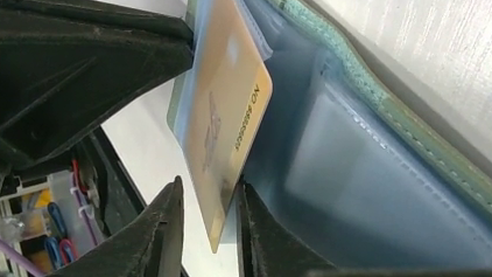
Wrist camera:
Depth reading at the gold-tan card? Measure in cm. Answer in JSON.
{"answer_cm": 14.5}
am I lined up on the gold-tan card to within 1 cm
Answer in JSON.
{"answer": false}
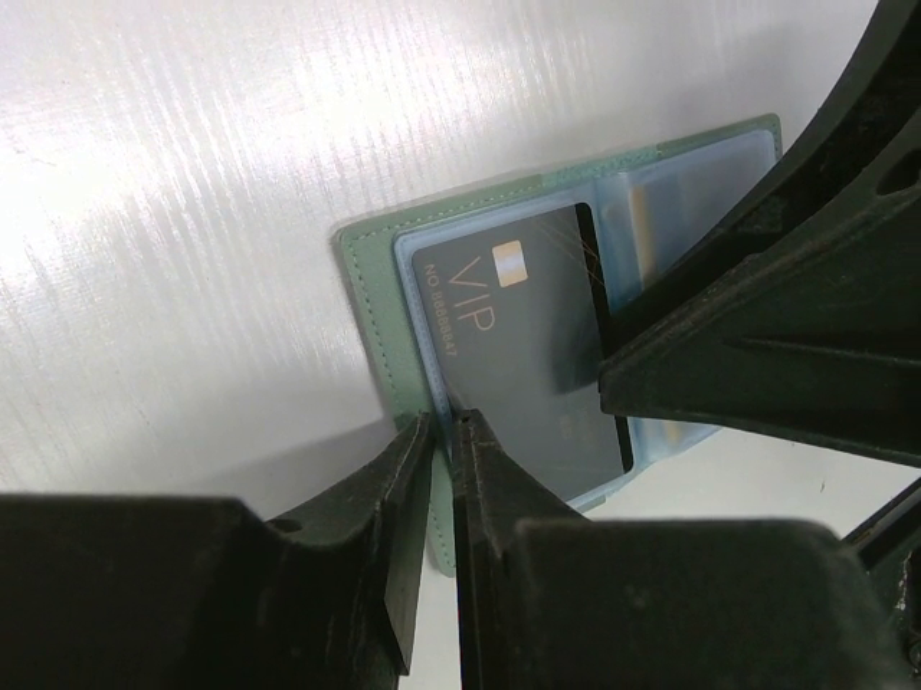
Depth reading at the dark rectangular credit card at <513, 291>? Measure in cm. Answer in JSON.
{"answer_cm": 15.1}
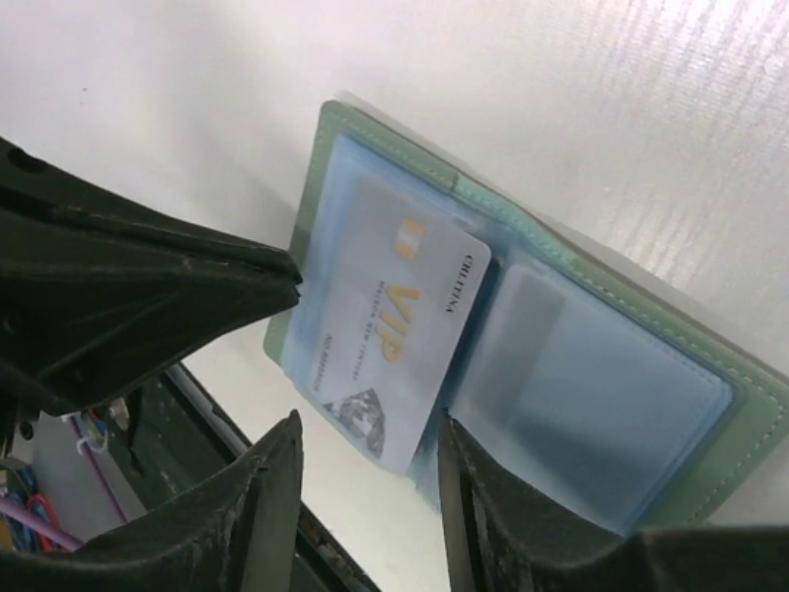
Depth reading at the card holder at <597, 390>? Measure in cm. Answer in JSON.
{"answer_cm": 14.4}
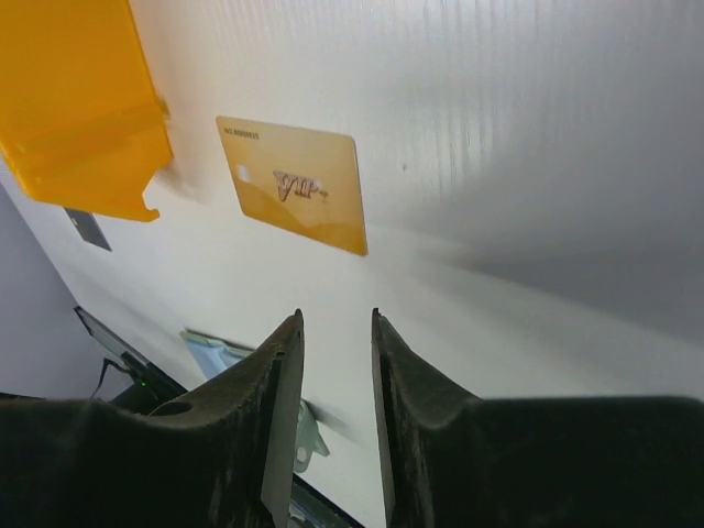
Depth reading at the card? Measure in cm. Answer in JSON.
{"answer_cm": 19.1}
